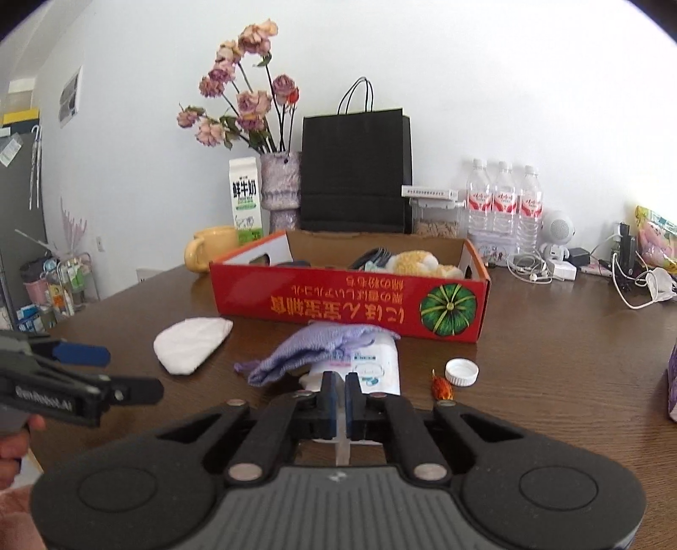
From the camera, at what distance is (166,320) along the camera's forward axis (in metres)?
0.388

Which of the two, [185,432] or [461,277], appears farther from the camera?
[461,277]

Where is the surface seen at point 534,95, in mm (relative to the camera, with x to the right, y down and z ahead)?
(467, -503, 520)

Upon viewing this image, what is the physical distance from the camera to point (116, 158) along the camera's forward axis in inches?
42.83

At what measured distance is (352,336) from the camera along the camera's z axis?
0.231 meters

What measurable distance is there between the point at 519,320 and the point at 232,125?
2.613 feet

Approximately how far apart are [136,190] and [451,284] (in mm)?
1365

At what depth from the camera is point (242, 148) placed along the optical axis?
852 millimetres

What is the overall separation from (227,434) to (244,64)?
105.9 centimetres

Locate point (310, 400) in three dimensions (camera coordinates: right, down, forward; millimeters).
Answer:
(-9, 31, 98)

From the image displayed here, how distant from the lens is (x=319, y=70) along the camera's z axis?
0.681 meters

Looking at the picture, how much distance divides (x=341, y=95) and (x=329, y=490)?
0.869 m

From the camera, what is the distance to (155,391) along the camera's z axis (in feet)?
0.566

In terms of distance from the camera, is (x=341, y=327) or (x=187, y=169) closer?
(x=341, y=327)

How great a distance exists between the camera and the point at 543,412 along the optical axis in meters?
0.208

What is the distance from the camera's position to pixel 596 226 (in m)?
0.574

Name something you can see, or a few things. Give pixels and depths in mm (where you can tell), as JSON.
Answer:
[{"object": "thin clear plastic strip", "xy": [344, 444]}, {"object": "yellow plush toy", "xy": [417, 262], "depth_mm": 357}, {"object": "white bottle cap", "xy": [461, 372], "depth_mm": 257}, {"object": "orange wrapper", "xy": [442, 387], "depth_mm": 238}]

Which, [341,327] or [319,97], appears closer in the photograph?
[341,327]
